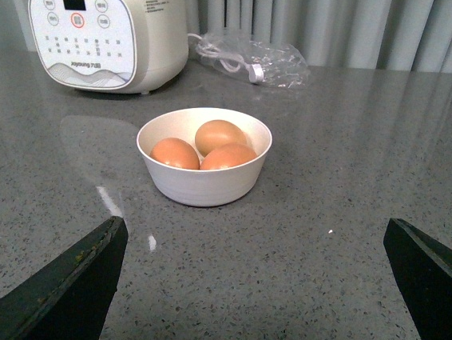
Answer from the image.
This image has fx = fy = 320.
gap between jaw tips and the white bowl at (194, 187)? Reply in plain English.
Straight-line range from the fingertips to the white bowl: 15.4 centimetres.
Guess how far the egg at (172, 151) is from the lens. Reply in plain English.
The egg at (172, 151) is at a depth of 27.1 centimetres.
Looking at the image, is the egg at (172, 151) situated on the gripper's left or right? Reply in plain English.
With the gripper as reference, the egg at (172, 151) sits to the left.
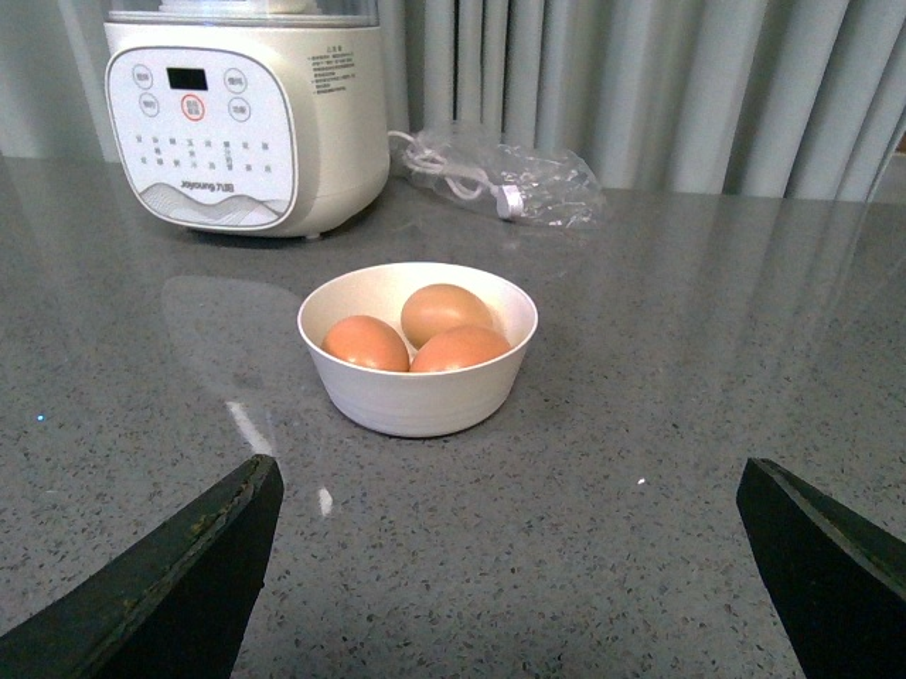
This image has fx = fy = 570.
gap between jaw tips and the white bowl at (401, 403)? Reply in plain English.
Straight-line range from the fingertips to the white bowl: 15.3 centimetres.
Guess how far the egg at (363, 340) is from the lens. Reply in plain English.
The egg at (363, 340) is at a depth of 27.1 centimetres.
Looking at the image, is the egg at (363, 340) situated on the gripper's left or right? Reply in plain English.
With the gripper as reference, the egg at (363, 340) sits to the left.
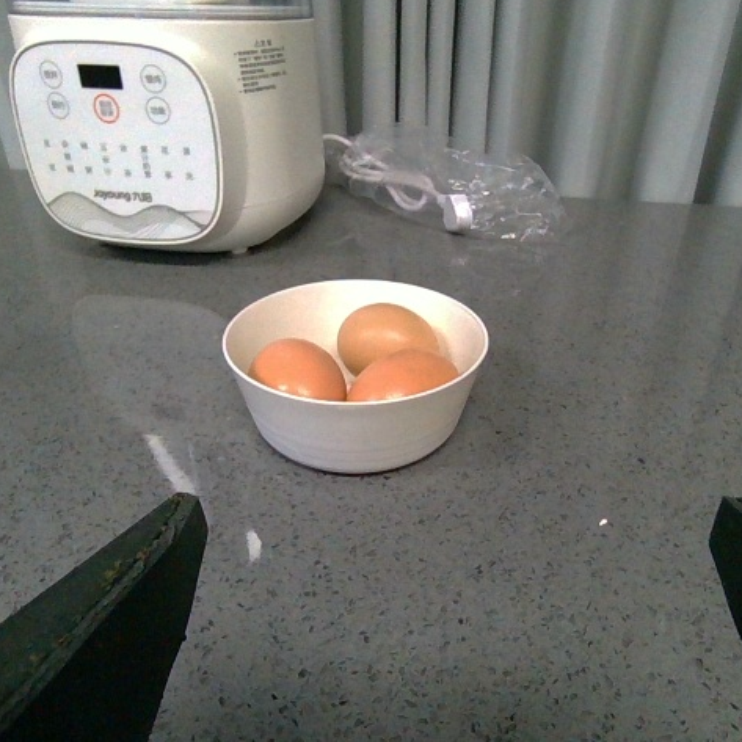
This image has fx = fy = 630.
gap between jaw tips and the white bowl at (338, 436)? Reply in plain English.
Straight-line range from the fingertips to the white bowl: 15.3 centimetres.
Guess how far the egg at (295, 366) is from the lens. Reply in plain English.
The egg at (295, 366) is at a depth of 27.0 centimetres.
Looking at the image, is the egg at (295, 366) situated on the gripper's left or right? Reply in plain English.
With the gripper as reference, the egg at (295, 366) sits to the left.
